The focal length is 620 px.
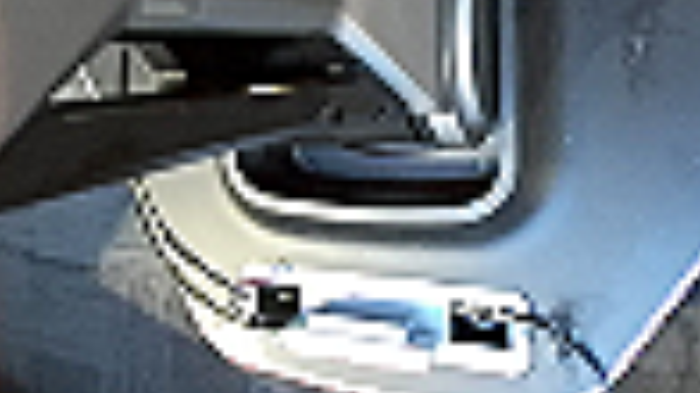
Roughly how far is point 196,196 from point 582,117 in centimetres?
31.1

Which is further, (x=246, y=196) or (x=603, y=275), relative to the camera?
(x=246, y=196)

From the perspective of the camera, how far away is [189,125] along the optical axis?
199mm

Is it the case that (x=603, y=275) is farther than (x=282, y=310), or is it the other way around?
(x=282, y=310)

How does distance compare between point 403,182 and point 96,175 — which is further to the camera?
point 403,182

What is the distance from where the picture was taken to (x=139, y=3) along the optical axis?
16.4 cm

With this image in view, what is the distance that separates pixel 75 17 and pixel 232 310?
15.61 inches

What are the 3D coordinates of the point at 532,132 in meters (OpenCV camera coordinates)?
(0.117, -0.042, 0.399)

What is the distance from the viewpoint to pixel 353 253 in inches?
18.28

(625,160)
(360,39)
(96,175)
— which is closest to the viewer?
(96,175)

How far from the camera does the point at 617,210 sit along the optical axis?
38.2cm

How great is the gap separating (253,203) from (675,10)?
1.010 feet

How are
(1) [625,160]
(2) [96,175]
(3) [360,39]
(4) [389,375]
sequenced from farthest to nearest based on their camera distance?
1. (4) [389,375]
2. (1) [625,160]
3. (3) [360,39]
4. (2) [96,175]

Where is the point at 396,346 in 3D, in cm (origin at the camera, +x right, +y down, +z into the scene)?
(3.1, 10.0, 42.4)

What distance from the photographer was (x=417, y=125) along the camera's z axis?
356 millimetres

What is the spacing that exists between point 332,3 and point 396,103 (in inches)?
3.03

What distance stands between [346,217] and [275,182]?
0.254ft

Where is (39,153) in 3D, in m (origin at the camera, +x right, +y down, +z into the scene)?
(-0.079, -0.011, 0.158)

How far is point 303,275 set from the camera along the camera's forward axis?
0.486m

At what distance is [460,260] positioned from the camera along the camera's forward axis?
42.9cm

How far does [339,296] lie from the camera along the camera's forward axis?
1.558ft

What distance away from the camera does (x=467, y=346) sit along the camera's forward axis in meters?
0.430

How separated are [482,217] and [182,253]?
27.2 centimetres
